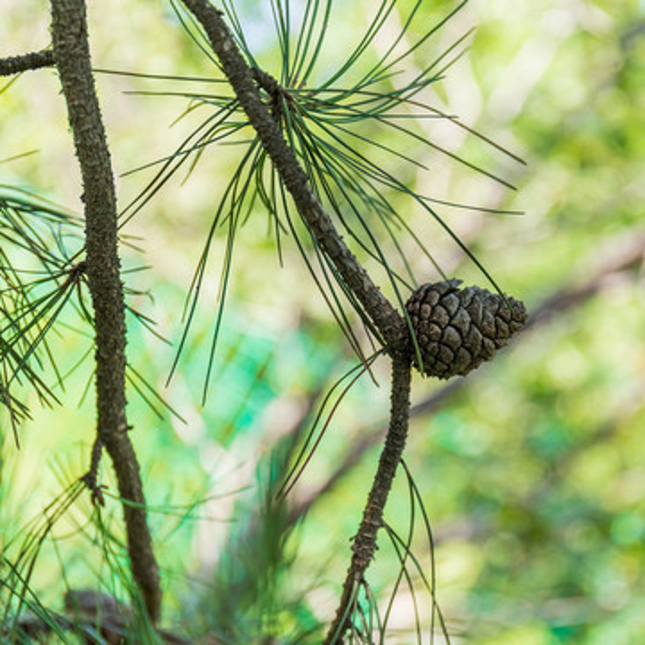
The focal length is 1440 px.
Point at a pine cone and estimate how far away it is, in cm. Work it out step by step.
Position in the image: (461, 326)
Endpoints: (414, 332), (525, 316)
Size in the image = sqrt((525 - 414)^2 + (332 - 316)^2) = 112 px
Actual size ≈ 4.8 cm
Distance from the camera = focal length * actual size / size in the image = 1440 * 4.8 / 112 = 61.7 cm
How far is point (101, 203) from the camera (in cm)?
60.6
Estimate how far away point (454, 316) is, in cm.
60.9
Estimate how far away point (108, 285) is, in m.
0.631
